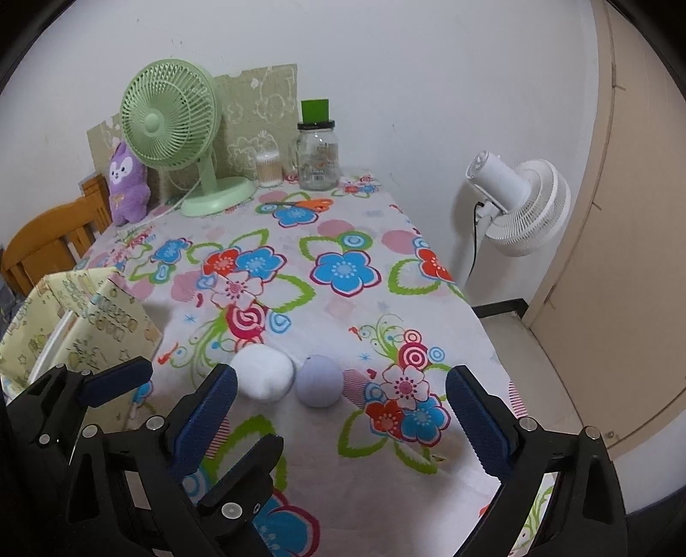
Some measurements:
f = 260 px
lens-to-spot at (312, 172) distance = 472 millimetres
lens-to-spot at (481, 489) distance = 130 millimetres
lens-to-spot at (289, 199) distance = 477 millimetres
lens-to-spot at (549, 218) distance = 432 millimetres
lens-to-spot at (176, 182) distance = 544 millimetres
lens-to-spot at (208, 148) distance = 414 millimetres
